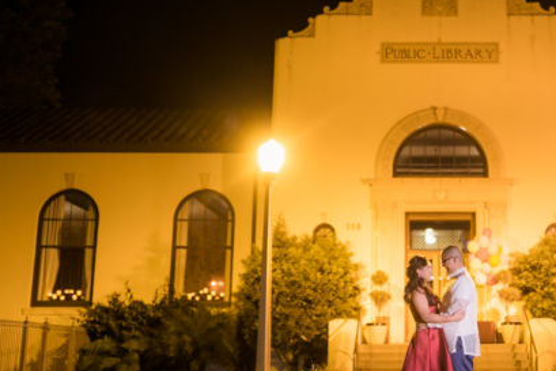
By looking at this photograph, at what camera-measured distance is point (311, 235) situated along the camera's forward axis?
18525 millimetres

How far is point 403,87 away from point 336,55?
1.75m

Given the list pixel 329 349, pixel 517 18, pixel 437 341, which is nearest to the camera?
pixel 437 341

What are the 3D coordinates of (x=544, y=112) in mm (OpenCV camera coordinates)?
(6060, -1667, 18378)

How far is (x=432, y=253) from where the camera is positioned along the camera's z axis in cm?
1925

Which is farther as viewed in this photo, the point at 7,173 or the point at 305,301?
the point at 7,173

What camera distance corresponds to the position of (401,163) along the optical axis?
19.0m

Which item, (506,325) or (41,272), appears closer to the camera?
(506,325)

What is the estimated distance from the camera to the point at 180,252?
20.0m

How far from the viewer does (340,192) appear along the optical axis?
1879 cm

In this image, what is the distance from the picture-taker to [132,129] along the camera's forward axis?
21.5m

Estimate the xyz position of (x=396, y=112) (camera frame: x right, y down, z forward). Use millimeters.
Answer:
(2704, -1679, 18972)

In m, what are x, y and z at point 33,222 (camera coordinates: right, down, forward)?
(-5.52, 0.82, 20.75)

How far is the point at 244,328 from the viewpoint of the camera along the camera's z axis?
17.2 m

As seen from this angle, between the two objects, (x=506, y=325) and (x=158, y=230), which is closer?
(x=506, y=325)

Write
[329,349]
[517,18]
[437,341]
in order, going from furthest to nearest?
[517,18], [329,349], [437,341]

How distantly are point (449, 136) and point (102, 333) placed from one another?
8631 millimetres

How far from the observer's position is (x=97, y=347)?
59.2 ft

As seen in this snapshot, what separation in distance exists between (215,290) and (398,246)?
14.3ft

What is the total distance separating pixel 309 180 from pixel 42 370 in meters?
6.48

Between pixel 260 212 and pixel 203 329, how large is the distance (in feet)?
10.5

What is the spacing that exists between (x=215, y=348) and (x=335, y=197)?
13.4 ft

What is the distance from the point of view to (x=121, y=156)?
20.6m
